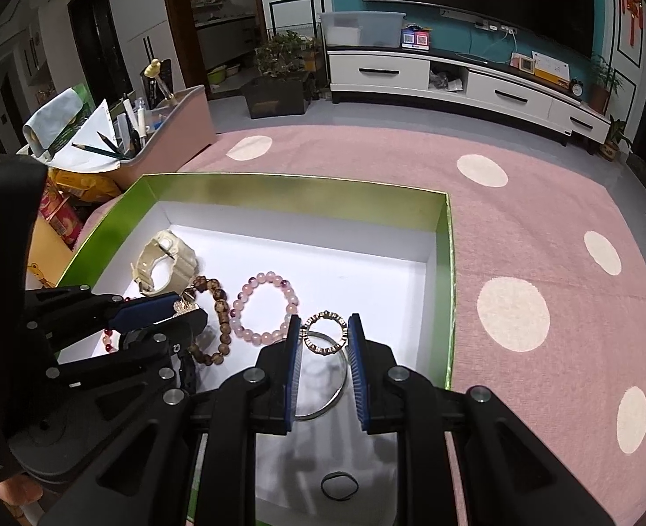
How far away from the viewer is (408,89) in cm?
133.5

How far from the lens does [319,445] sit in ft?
0.457

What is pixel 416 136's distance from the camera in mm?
344

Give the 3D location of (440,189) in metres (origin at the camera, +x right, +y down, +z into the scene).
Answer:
(0.131, -0.081, 0.274)

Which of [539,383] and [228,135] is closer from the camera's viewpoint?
[539,383]

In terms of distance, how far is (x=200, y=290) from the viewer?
0.215 metres

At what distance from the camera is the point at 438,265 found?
15.8 centimetres

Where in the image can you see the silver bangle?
(331, 391)

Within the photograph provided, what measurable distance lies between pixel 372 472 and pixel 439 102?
1.805m

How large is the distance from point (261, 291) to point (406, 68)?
1.622m

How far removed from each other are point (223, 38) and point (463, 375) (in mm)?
3550

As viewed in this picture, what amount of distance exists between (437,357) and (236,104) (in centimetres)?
224.3

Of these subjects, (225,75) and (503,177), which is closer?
(503,177)

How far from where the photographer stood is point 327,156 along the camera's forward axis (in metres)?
0.329

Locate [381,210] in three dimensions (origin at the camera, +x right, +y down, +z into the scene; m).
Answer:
(0.040, -0.036, 0.183)

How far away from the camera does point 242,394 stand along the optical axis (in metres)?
0.070

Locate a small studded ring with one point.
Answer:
[325,332]

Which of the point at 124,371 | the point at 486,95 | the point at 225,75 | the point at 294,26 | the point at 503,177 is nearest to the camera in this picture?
the point at 124,371

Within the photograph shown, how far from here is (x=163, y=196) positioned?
0.778ft
